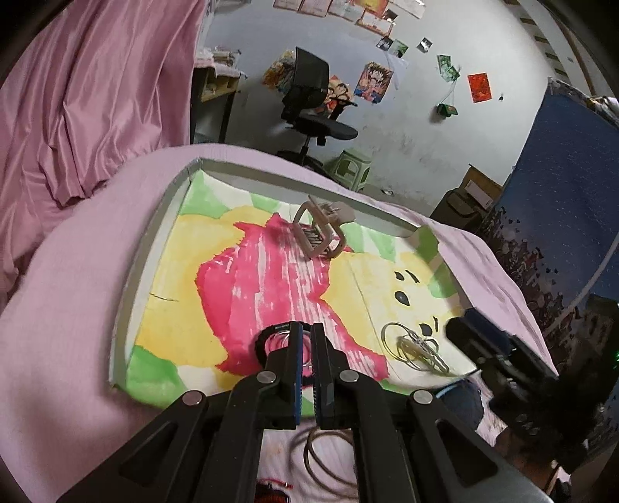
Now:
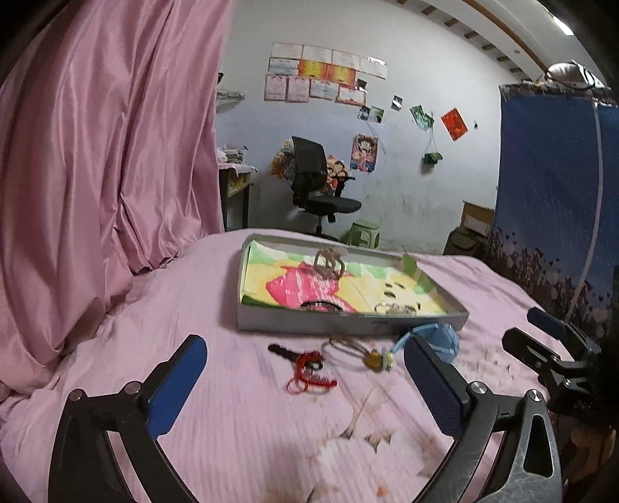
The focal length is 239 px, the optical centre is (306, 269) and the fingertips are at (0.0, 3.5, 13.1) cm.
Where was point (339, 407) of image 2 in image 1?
out of view
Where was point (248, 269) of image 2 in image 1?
[176, 229]
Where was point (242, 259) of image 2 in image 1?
[167, 211]
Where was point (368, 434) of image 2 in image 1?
out of view
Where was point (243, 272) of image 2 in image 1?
[162, 241]
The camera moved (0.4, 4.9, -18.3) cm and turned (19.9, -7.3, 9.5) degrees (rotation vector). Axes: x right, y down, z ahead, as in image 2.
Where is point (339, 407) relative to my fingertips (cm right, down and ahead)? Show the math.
Same point in image 1: out of view, so can't triangulate
Depth by eye ≈ 16.4 cm
Right of the camera ≈ 2.7 cm
Down from the camera ≈ 10.8 cm
From the fingertips = (right, down, depth) - fingertips = (2.7, 10.8, 16.4) - (0.0, 3.5, 13.1) = (2.7, 7.3, 3.3) cm
Between the fingers? no
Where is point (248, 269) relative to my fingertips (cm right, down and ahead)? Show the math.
Same point in image 1: (176, 229)
Lens distortion: large, but it has little effect on this depth
Without the rotation = (176, 229) rotated by (-19.9, 7.3, -9.5) degrees = (214, 331)
Parallax in y = 331 - 269 = 62 px
Pixels from centre = 331 - 269 = 62 px
Depth = (focal length × move down - pixels from centre × move ahead) / parallax = (239 × 4.9 - 62 × (-18.3)) / 62 = (1171.1 - (-1134.6)) / 62 = 2305.7 / 62 = 37.2 cm
Right of the camera = (x - centre x) × depth / focal length = (248 - 306) × 37.2 / 239 = -9.0 cm
Down from the camera = (y - centre y) × depth / focal length = (269 - 269) × 37.2 / 239 = 0.0 cm
From the fingertips = (right, down, depth) - fingertips = (-9.0, 0.0, 37.2) - (0.0, 3.5, 13.1) = (-9.0, -3.5, 24.1) cm
Between the fingers? no
